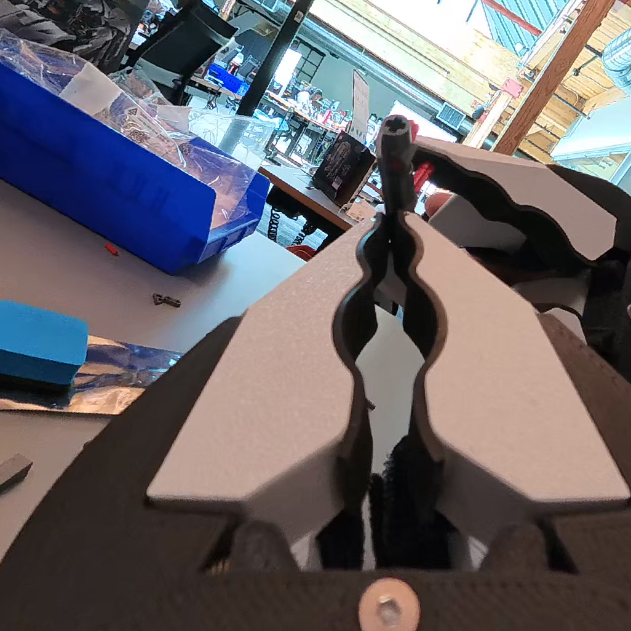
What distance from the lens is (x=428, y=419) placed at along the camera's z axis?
7.4 centimetres

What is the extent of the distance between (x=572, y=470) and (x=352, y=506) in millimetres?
33

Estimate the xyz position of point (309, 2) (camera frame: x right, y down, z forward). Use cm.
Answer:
(-1.0, -98.4, 147.9)

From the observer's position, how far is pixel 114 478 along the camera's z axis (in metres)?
0.07

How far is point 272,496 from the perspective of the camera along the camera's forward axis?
0.07 meters

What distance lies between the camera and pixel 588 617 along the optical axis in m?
0.05

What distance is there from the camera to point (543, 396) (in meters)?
0.07

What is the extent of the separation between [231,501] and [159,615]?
0.01 metres

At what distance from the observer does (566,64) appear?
3540mm

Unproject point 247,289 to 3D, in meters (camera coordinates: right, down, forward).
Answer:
(-0.071, -0.034, 0.596)

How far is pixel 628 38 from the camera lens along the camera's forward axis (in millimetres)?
3289

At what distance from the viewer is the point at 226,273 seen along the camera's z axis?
607 mm

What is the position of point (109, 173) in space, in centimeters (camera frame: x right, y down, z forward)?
(-18.7, -13.7, 49.2)

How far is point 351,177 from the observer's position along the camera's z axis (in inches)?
76.97
